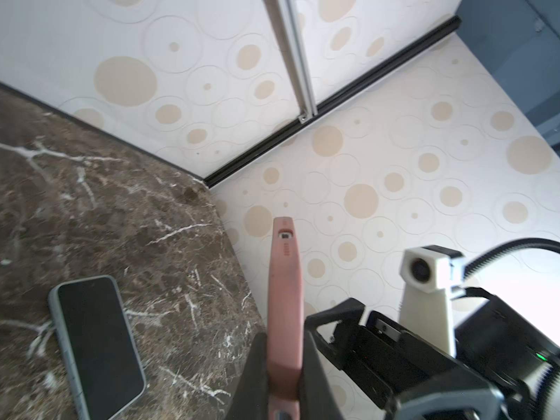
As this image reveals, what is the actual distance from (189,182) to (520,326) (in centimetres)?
71.0

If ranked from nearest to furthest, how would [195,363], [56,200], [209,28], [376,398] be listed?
[376,398] < [56,200] < [195,363] < [209,28]

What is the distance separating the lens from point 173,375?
356 millimetres

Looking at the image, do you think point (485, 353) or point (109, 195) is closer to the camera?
point (485, 353)

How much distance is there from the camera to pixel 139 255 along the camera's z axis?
40.5cm

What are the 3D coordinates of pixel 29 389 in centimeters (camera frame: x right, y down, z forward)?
(-23.0, 15.4, 21.6)

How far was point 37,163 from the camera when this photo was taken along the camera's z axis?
0.319 metres

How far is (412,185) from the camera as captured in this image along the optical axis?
0.723m

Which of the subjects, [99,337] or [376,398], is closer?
[376,398]

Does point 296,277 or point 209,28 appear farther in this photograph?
point 209,28

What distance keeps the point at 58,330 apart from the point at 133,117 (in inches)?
16.47

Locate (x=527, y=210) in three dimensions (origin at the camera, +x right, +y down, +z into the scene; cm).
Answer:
(68.0, 0.0, 64.3)

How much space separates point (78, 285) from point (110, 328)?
63 millimetres

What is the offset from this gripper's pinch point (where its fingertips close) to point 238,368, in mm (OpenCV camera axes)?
(-89, 267, 407)

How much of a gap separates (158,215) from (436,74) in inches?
35.42

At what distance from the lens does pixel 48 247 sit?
11.15 inches

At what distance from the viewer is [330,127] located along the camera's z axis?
809mm

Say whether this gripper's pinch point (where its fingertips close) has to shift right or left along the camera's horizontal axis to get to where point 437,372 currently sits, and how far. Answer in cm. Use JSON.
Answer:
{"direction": "right", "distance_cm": 12.3}

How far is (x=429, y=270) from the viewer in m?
0.204

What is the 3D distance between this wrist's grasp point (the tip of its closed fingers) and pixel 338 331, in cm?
17.9

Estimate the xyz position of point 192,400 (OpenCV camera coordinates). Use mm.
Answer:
(-135, 277, 364)

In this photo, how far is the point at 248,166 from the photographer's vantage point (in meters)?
0.866

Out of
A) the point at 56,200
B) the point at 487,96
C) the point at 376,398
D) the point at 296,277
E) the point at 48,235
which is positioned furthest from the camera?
the point at 487,96

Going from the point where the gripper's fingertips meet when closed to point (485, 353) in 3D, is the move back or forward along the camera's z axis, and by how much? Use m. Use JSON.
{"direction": "forward", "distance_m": 0.128}

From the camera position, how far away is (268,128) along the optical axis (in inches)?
31.09

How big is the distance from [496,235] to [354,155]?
0.448 m

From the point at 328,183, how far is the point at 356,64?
1.141ft
